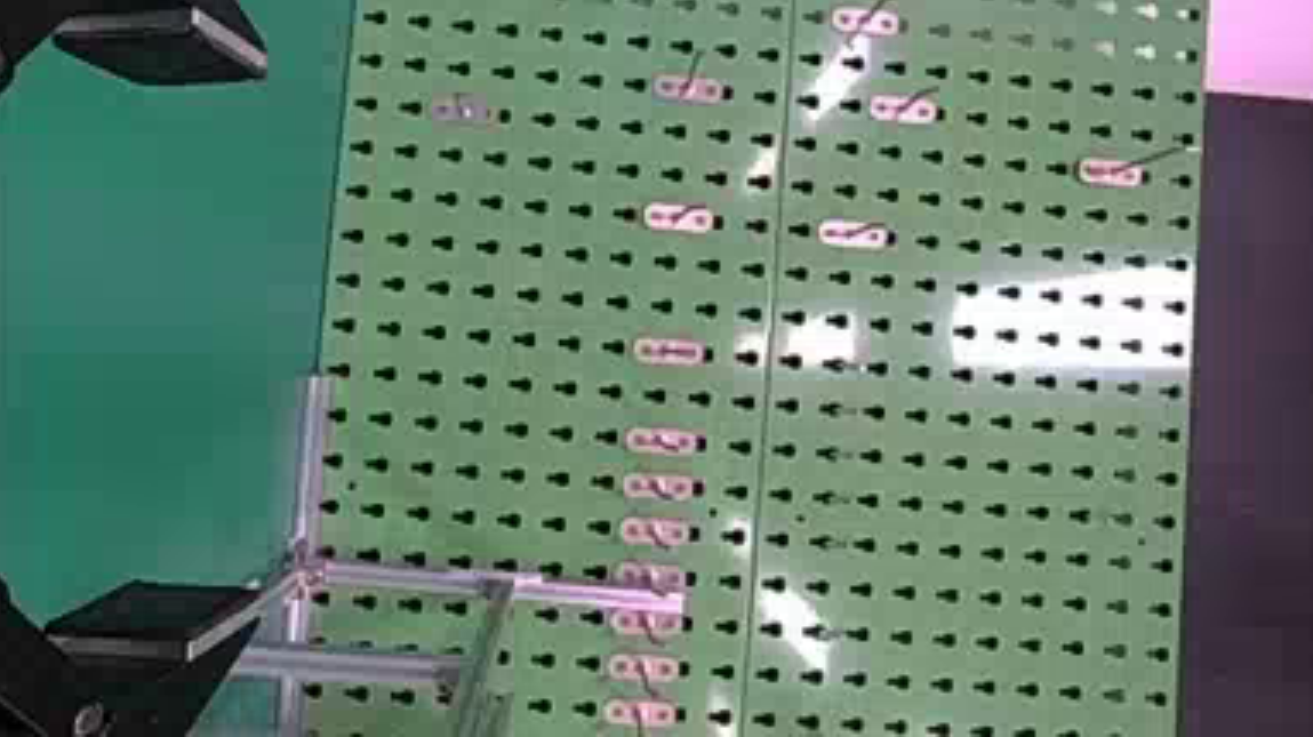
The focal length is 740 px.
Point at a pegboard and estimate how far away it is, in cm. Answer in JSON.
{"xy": [759, 327], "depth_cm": 82.5}
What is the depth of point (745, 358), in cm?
84.3
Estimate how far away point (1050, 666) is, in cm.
82.3
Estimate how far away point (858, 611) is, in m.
0.82
